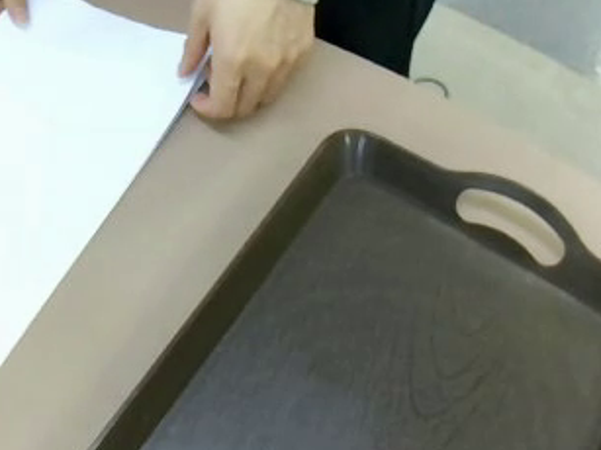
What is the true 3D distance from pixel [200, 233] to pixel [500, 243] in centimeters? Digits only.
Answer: 21.2
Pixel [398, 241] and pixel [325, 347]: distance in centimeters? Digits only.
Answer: 9.3
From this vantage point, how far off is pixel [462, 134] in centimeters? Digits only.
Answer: 54.5
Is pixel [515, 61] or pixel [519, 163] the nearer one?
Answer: pixel [519, 163]
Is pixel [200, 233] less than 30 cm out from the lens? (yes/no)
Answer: No.
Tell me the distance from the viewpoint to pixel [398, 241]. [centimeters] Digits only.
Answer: 49.1
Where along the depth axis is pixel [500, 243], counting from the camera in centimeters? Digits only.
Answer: 49.0
